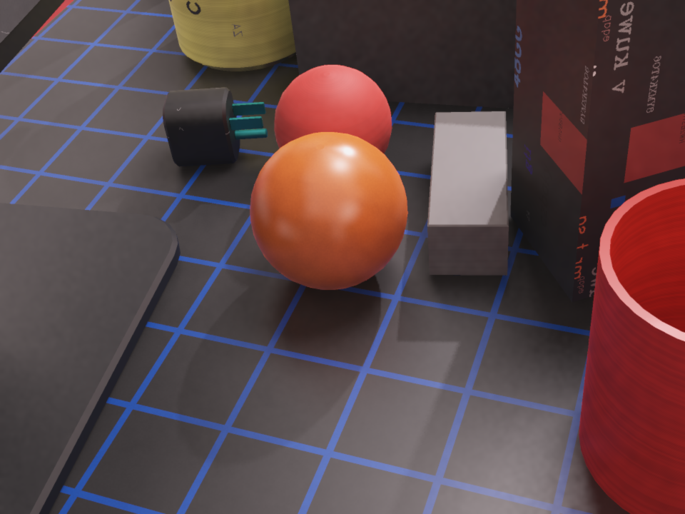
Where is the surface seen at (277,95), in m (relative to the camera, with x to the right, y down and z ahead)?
(-0.037, -0.091, 0.541)

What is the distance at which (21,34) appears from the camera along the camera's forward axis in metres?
0.444

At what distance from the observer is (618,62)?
0.327 meters

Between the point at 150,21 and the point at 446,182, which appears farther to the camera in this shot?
the point at 150,21

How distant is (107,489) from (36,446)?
3.2cm

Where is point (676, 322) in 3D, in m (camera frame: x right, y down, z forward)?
(0.123, 0.024, 0.355)

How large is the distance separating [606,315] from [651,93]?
0.314ft

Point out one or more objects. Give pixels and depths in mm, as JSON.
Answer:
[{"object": "block", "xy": [469, 195], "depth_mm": 414}, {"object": "plug", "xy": [209, 126], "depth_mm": 474}]

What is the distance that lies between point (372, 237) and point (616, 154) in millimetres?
98

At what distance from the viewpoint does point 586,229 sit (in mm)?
375

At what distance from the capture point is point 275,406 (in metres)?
0.375

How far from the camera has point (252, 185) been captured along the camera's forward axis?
0.482 meters

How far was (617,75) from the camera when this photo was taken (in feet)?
1.083

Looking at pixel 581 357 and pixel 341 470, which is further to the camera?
pixel 581 357

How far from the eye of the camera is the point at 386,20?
492mm

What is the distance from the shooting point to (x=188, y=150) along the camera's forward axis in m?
0.485

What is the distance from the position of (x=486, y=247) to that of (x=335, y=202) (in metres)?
0.073

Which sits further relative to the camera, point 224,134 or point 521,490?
point 224,134
